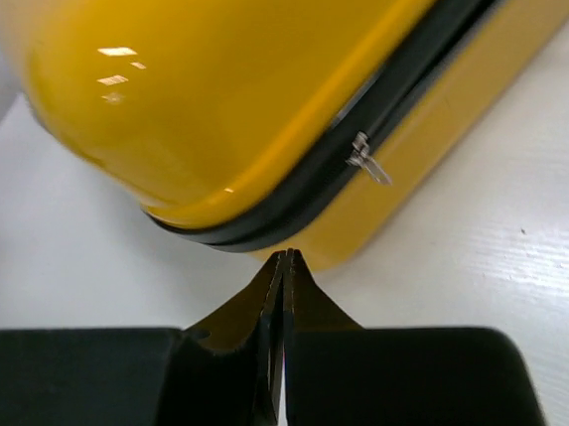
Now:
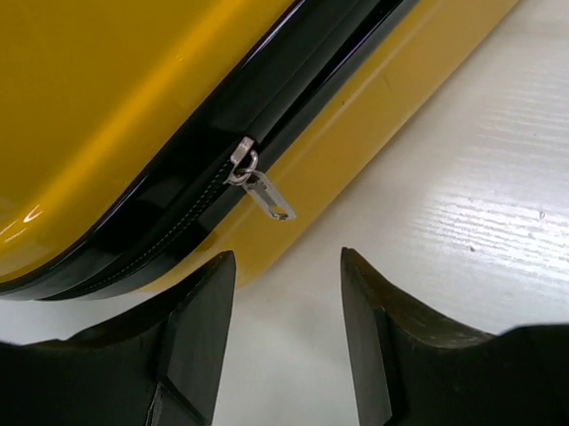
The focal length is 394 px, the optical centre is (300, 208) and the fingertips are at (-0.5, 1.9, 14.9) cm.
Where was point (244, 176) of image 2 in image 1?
[358, 158]
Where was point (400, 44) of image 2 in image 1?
[460, 72]
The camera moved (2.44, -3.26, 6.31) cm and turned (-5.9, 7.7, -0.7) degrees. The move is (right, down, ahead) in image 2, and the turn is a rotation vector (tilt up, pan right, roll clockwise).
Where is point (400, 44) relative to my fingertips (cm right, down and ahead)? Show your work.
In image 1: (460, 72)
Lens distortion: too large to triangulate
Depth by eye ≈ 17.0 cm
Right of the camera = (x - centre x) * depth / focal length = (400 - 300) * 17.0 / 394 = 4.3 cm
Down from the camera = (y - centre y) * depth / focal length = (44 - 208) * 17.0 / 394 = -7.1 cm
From the fingertips = (right, down, depth) - fingertips = (4.3, -7.1, 17.0) - (-0.5, 1.9, 14.9) = (4.8, -9.0, 2.1) cm
Is that point where the fingertips would close? no
